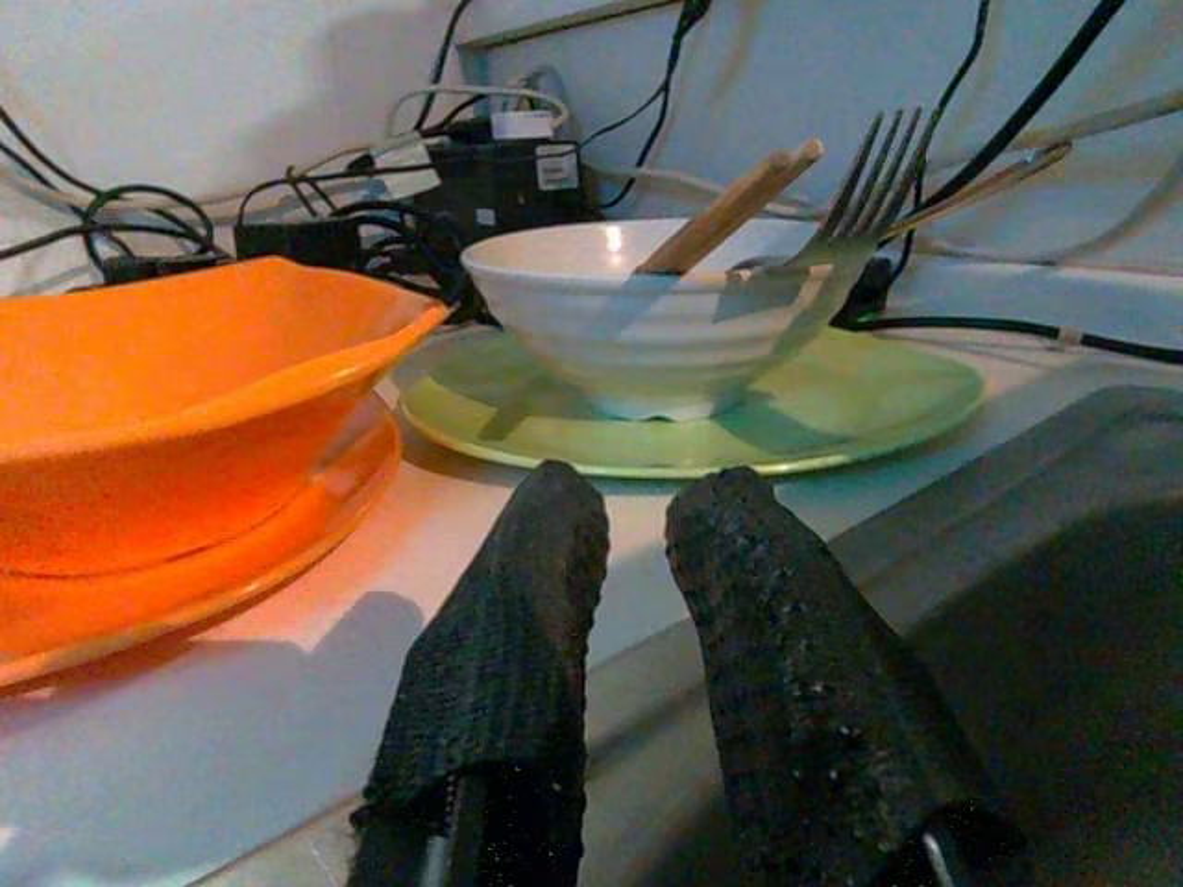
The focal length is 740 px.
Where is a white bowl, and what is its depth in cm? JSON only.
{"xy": [655, 346], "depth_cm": 24.9}
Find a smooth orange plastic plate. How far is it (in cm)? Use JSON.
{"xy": [34, 605], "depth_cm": 18.0}
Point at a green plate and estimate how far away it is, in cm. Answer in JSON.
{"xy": [856, 398], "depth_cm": 29.5}
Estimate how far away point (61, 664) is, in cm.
14.7
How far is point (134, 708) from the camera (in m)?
0.165
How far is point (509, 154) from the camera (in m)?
0.567
